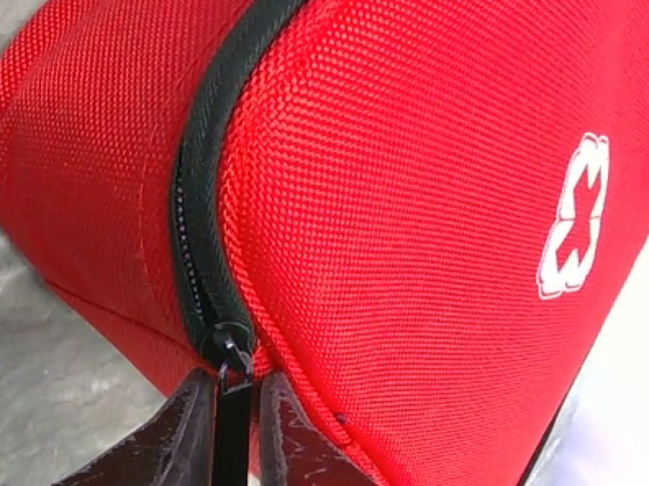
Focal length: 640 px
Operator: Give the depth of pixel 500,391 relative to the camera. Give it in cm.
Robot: About 22.0 cm.
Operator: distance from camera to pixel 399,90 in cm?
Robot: 13.5 cm or so.
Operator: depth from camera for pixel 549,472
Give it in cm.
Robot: The camera is 75.2 cm from pixel 549,472.
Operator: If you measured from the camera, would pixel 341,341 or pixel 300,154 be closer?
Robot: Pixel 300,154 is closest.
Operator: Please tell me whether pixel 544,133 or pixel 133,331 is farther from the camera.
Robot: It would be pixel 544,133.
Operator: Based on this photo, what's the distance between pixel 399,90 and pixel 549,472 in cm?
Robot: Just about 72.9 cm.
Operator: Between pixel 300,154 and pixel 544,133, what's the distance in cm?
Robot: About 10.0 cm.
